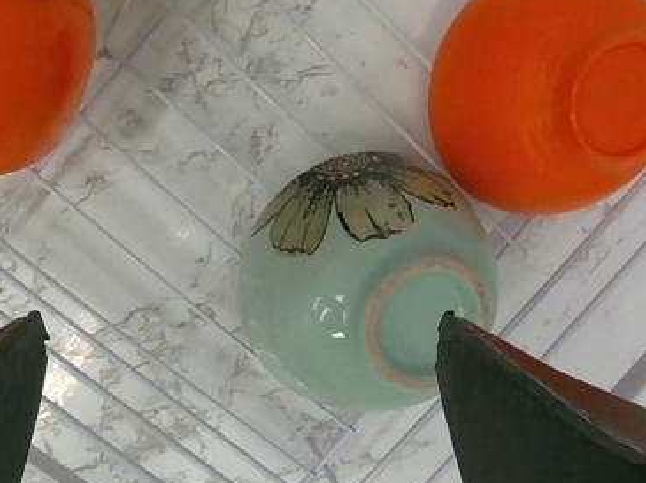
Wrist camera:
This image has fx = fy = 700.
**Question:** Check whether the rack ribs at pixel (199,135) sits less than 29cm away from the jaw tips.
(a) Yes (b) No
**Answer:** a

